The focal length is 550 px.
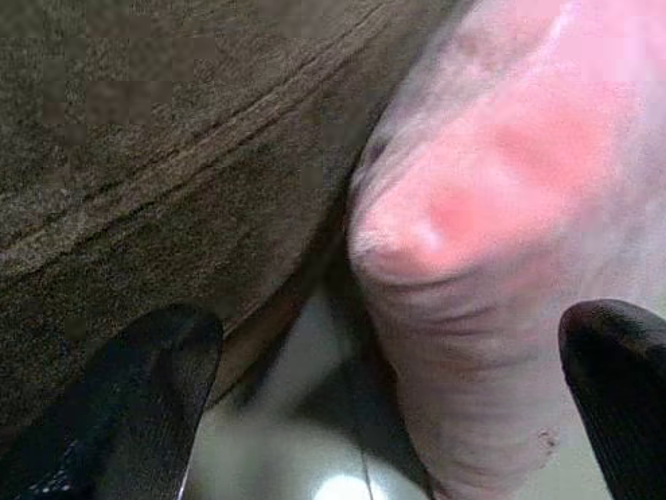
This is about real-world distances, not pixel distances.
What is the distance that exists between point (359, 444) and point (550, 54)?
39.8cm

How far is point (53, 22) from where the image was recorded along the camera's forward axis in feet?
0.35

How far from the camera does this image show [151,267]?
0.15m

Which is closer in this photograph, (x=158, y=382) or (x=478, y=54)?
(x=158, y=382)

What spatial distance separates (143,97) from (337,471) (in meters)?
0.41

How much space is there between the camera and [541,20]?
0.530 ft

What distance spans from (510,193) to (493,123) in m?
0.02

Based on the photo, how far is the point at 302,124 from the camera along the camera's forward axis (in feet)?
0.55

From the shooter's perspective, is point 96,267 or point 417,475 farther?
point 417,475

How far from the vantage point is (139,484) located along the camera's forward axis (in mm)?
70

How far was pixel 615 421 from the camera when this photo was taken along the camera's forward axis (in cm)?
8.1

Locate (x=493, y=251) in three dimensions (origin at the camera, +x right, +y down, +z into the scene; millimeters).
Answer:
(39, 0, 133)

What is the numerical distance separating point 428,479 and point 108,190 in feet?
1.35

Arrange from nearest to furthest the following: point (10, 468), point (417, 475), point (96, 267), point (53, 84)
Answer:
point (10, 468) < point (53, 84) < point (96, 267) < point (417, 475)

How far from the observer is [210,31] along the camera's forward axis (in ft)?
0.43

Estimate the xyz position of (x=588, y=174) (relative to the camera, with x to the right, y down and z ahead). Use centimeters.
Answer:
(6.8, -2.0, 14.4)

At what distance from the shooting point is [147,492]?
0.238ft

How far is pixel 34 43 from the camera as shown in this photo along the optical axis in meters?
0.11

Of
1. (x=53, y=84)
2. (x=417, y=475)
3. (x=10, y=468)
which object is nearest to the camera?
(x=10, y=468)

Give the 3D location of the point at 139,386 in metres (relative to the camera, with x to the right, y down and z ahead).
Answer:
(-0.025, 0.017, 0.070)

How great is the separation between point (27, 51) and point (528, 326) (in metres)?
0.15

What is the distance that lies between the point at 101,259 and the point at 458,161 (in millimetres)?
92
